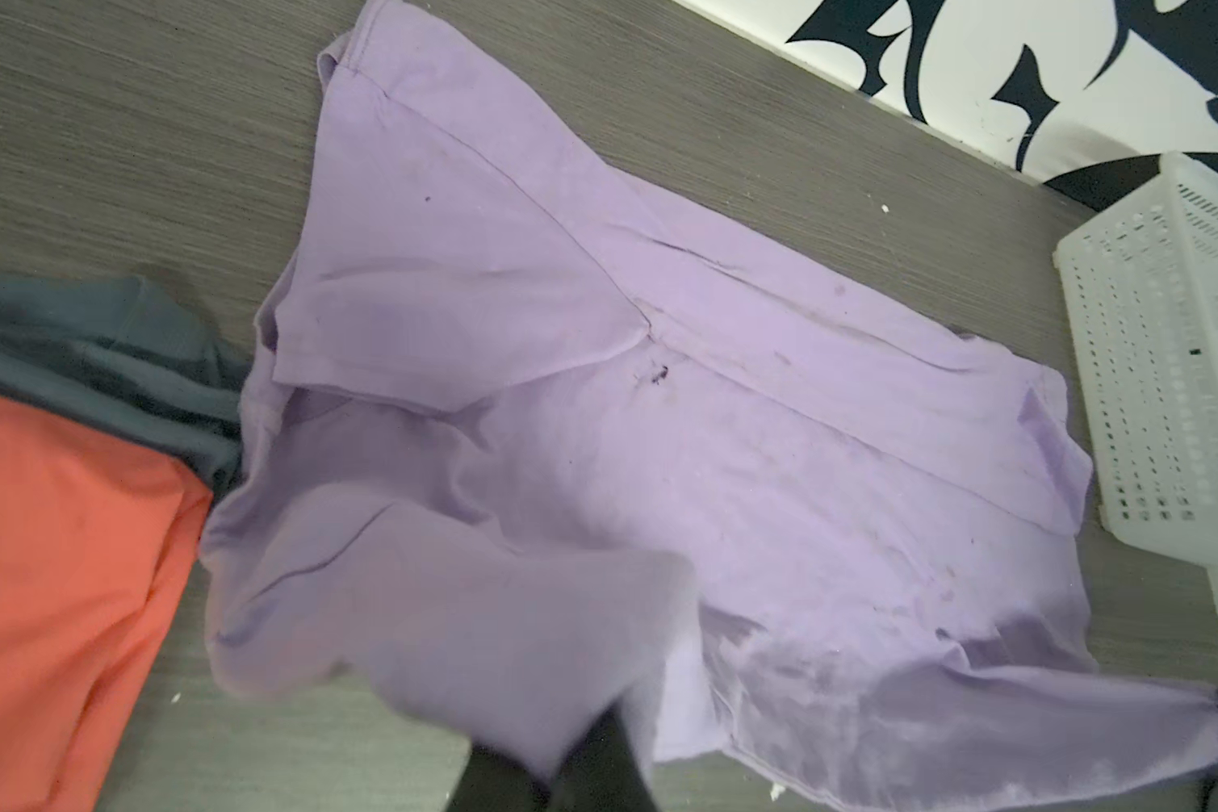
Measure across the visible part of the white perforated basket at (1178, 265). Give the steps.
Physical span ≈ 31.8 cm
Edges: (1176, 155), (1176, 557)
Apparent span = 557 − 155 = 402 px
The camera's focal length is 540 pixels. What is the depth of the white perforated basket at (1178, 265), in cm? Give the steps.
Depth = focal length × physical span / apparent span = 540 × 31.8 / 402 = 42.7 cm
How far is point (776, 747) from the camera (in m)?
0.312
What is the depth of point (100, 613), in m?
0.190
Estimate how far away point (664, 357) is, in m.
0.359
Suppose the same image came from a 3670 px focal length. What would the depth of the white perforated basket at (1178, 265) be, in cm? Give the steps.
Depth = focal length × physical span / apparent span = 3670 × 31.8 / 402 = 290.3 cm
